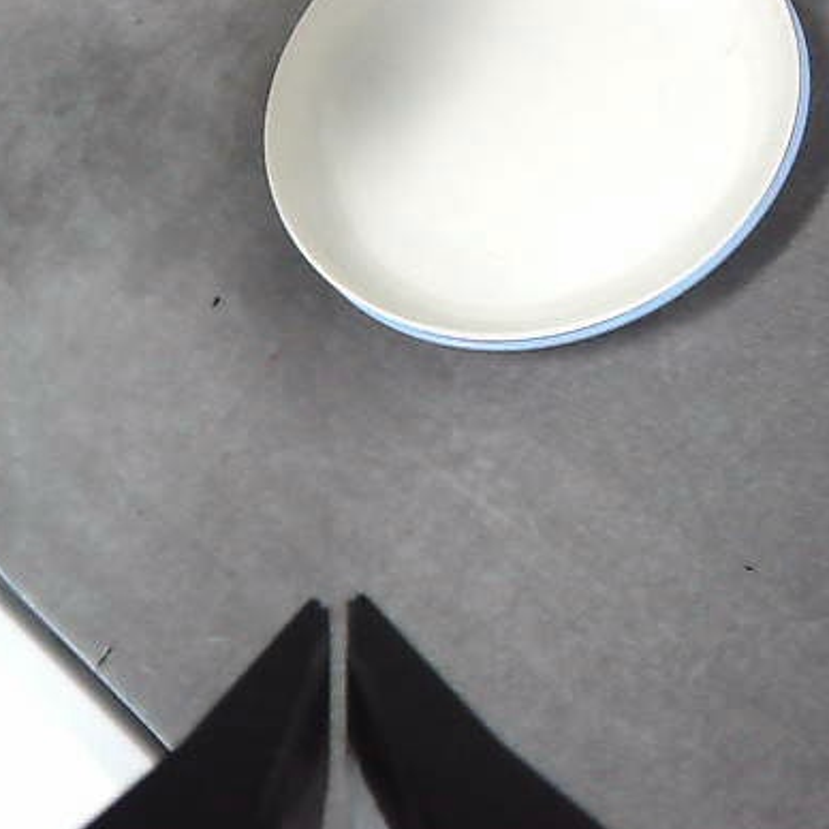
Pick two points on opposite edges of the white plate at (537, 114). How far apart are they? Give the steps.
Actual size ≈ 21.0 cm
Edge pixels: (266, 118), (804, 118)
Size in the image = 804 - 266 = 538 px
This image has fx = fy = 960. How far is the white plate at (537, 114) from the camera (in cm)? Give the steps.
Depth = focal length × actual size / size in the image = 960 × 21.0 / 538 = 37.5 cm
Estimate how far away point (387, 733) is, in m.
0.09
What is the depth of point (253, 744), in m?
0.09
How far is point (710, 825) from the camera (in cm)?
29.6
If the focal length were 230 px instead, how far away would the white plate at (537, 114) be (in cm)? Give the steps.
Depth = focal length × actual size / size in the image = 230 × 21.0 / 538 = 9.0 cm
